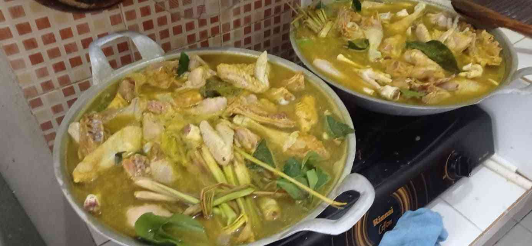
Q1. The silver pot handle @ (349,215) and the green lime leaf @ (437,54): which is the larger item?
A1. The silver pot handle.

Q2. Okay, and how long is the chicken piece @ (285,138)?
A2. About 5.7 inches.

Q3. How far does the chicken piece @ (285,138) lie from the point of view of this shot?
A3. About 35.8 inches.

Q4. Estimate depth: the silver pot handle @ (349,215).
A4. About 30.2 inches.

